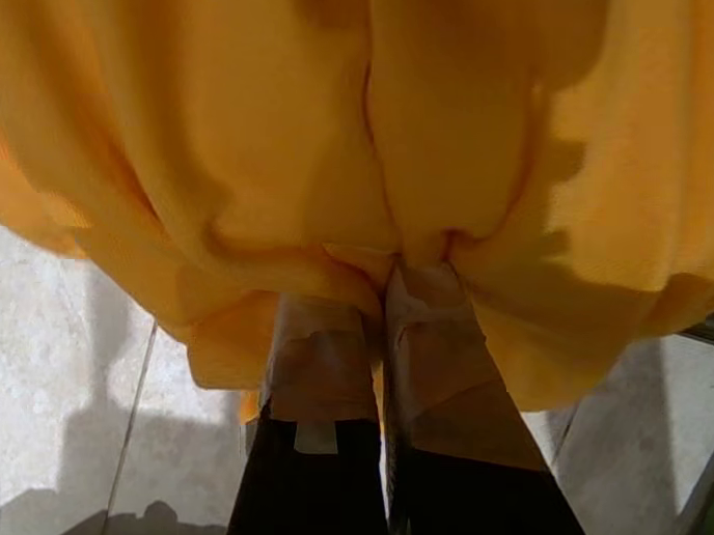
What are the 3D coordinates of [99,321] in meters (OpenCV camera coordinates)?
(-0.204, 0.043, 0.509)

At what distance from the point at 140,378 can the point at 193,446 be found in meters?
0.071

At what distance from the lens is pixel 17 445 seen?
0.525 meters

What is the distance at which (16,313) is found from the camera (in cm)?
50.3

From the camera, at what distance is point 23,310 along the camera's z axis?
0.503 meters

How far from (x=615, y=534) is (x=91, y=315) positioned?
18.42 inches

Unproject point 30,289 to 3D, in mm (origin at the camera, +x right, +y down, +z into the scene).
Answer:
(-255, 18, 500)

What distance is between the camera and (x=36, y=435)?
524 mm

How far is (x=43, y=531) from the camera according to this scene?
0.545 meters

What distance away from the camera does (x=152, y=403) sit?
525 millimetres

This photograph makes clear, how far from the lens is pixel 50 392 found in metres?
0.518

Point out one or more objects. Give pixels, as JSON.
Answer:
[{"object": "yellow garment", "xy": [371, 102]}]

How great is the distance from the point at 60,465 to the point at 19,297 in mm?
145

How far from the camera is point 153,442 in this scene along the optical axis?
0.532 meters

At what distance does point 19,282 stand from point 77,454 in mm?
149
